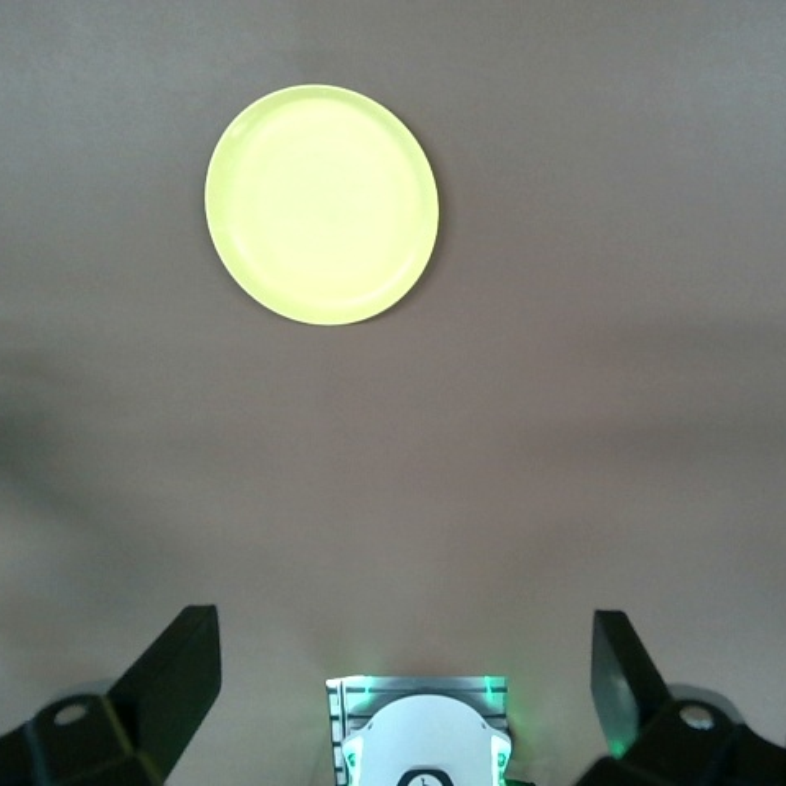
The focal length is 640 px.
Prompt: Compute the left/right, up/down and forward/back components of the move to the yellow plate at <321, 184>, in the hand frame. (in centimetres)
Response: 9.2 cm left, 18.8 cm up, 36.9 cm forward

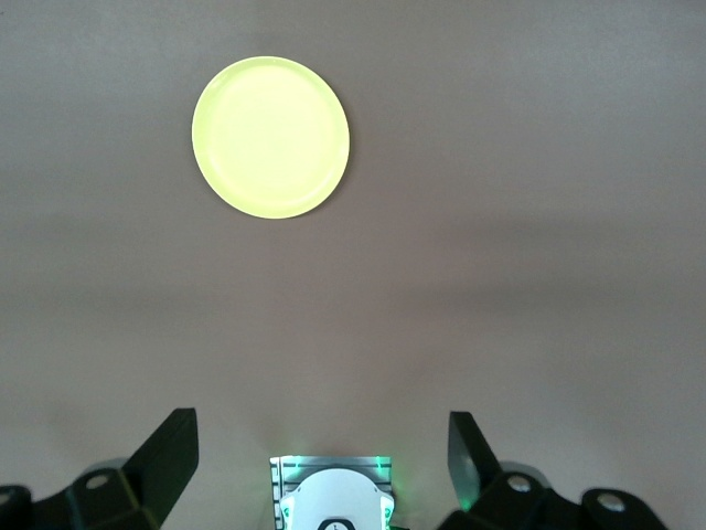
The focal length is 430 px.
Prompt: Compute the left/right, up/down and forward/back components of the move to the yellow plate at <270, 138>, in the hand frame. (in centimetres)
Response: 8.8 cm left, 17.2 cm up, 37.2 cm forward

